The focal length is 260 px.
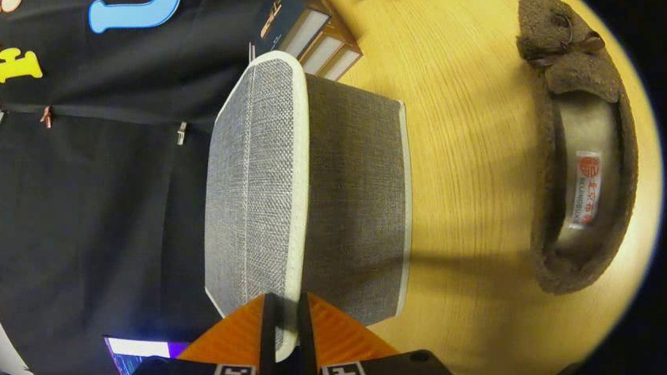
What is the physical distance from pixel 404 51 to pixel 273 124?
0.832ft

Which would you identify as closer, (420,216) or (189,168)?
(420,216)

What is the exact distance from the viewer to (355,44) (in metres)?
0.352

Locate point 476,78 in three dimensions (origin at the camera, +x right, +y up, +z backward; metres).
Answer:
(0.152, 0.125, -0.216)

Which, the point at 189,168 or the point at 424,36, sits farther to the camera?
the point at 189,168

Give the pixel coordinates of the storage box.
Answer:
[357,204]

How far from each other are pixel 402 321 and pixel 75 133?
1.361m

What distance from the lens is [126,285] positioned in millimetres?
711

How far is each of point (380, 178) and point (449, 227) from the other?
0.312ft

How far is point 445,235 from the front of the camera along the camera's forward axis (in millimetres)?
253

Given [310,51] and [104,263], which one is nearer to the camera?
[310,51]

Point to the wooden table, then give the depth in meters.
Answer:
(472, 132), 0.229 meters

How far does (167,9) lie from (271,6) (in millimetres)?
431

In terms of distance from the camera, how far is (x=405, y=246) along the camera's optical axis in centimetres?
26.8

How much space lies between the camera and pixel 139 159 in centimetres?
86.5

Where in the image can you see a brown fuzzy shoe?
[580, 148]

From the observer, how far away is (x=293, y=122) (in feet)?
0.482

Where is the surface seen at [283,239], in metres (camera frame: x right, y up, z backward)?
(-0.028, -0.034, -0.144)

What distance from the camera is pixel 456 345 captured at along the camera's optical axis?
0.204 meters

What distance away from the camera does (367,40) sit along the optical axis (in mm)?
357
